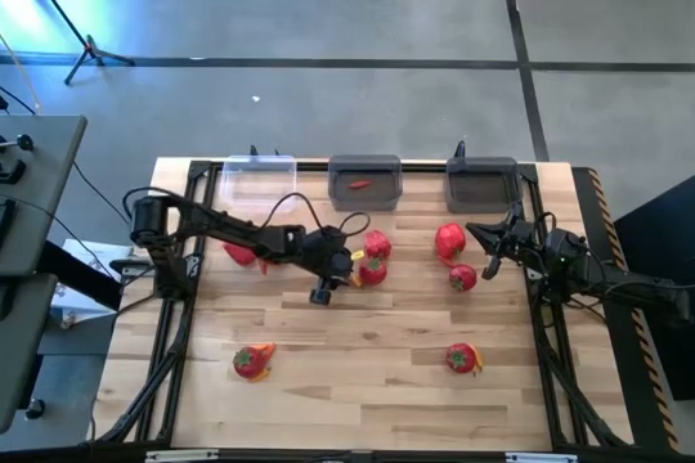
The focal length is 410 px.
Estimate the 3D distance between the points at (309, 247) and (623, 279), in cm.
65.9
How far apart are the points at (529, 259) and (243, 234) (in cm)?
59.1
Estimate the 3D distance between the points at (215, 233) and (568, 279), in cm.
70.4
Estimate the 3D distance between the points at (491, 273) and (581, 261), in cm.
19.3
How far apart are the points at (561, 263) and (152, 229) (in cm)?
76.3
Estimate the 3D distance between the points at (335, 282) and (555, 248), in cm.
48.2
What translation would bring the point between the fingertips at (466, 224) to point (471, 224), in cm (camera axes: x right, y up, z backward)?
0.9, 0.0, 0.7
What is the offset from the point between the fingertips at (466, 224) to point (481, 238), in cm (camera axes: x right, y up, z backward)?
3.2, -3.2, 1.0
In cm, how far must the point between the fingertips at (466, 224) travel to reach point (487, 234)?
5.1
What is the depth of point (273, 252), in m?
0.832
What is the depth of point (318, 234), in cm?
84.9
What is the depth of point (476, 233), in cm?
90.9
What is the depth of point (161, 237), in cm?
68.7
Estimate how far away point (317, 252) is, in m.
0.875
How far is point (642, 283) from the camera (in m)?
0.845
